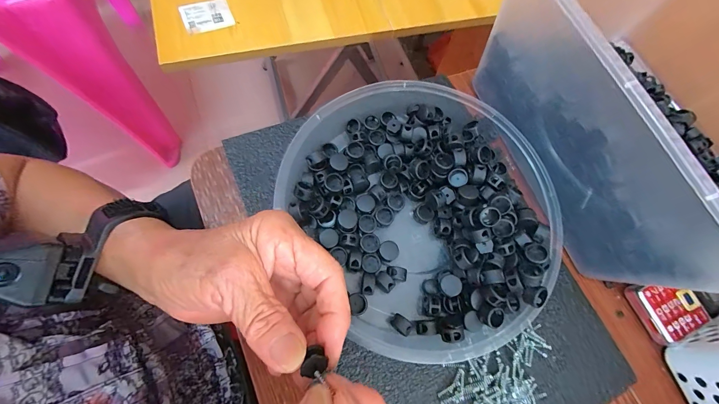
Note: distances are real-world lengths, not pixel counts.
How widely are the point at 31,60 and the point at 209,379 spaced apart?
55.3 cm

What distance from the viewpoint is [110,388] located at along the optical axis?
0.687 ft

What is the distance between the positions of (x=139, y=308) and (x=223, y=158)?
0.15 meters

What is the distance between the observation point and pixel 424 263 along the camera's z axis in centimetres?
27.2

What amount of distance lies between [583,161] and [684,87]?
289mm

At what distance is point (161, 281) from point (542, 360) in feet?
0.94

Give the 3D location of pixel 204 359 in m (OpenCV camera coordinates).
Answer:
(-0.155, 0.158, 0.306)

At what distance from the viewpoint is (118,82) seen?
636mm

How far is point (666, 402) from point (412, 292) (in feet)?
0.79

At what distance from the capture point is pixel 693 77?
0.37 metres

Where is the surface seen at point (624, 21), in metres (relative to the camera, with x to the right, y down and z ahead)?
(0.315, -0.216, 0.365)

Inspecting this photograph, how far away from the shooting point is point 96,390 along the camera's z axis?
205 mm

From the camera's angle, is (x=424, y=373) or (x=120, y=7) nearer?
(x=424, y=373)

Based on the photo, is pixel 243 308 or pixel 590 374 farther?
pixel 590 374

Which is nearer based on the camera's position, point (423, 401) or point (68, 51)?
point (423, 401)

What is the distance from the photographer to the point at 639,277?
9.26 inches

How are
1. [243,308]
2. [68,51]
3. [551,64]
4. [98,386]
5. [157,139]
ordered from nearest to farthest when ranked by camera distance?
[243,308] < [98,386] < [551,64] < [68,51] < [157,139]

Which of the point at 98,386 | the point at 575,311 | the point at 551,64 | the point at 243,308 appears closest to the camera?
the point at 243,308

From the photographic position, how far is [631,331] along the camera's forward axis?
284mm

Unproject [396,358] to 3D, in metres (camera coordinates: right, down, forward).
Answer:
(0.029, 0.124, 0.243)

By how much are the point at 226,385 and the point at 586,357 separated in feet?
1.12

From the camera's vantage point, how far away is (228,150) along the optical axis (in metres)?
0.28

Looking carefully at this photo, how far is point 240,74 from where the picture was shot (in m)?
1.02
